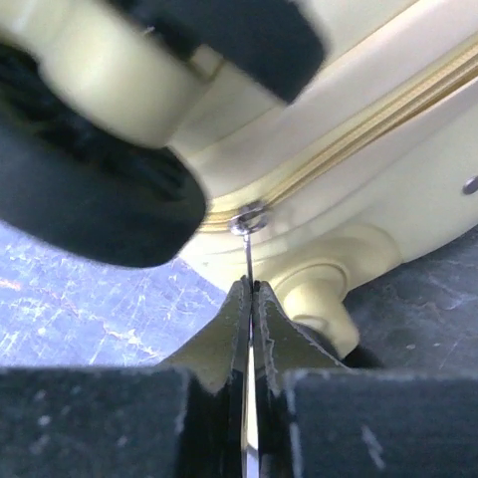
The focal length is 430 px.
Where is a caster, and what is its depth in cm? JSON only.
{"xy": [102, 194], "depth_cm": 6.3}
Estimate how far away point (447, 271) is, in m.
0.22
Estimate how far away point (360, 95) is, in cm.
13.0
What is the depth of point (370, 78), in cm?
12.7
